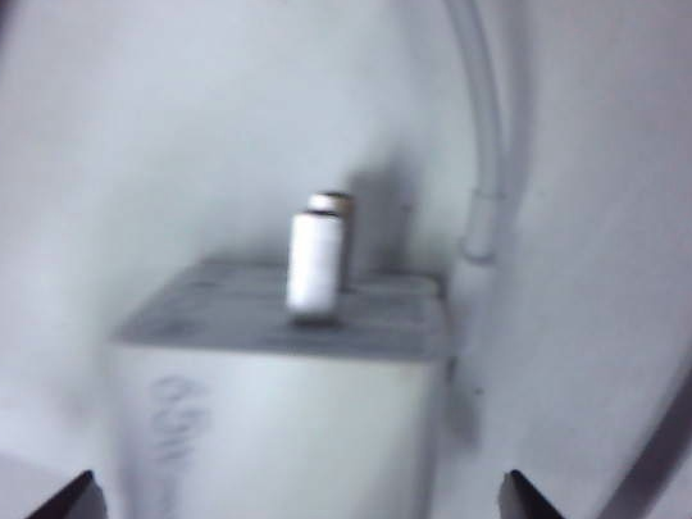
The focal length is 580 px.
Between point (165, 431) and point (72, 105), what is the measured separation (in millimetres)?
57

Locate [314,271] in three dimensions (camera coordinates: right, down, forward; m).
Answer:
(-0.004, 0.002, 0.083)

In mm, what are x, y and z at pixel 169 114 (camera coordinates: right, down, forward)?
(-30, -24, 99)

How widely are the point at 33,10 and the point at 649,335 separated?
0.389 feet

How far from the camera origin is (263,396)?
0.08m

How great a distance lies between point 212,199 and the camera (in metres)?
0.10

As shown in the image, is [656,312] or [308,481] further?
[656,312]

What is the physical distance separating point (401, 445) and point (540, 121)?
0.185 ft

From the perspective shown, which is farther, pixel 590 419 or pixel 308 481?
pixel 590 419

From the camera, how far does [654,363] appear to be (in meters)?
0.11

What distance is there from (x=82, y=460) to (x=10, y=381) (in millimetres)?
22

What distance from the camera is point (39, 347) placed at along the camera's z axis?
113 mm

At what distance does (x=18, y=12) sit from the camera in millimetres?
96

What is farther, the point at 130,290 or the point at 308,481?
the point at 130,290

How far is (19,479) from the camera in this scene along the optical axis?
124mm

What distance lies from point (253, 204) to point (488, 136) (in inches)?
1.65

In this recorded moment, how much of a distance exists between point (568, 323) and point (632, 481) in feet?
0.12

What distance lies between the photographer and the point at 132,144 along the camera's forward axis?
10.0 centimetres

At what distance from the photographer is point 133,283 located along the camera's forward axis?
0.11m

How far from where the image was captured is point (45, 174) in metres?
0.10

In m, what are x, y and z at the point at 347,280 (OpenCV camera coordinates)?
(0.000, 0.004, 0.100)
